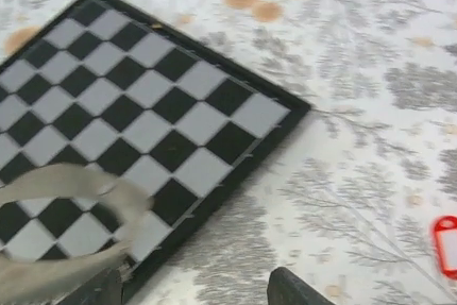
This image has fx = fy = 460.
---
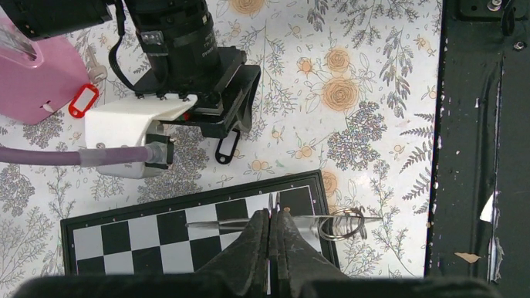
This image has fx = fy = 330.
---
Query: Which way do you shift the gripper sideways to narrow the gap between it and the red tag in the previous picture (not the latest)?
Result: right
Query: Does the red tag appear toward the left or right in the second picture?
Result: left
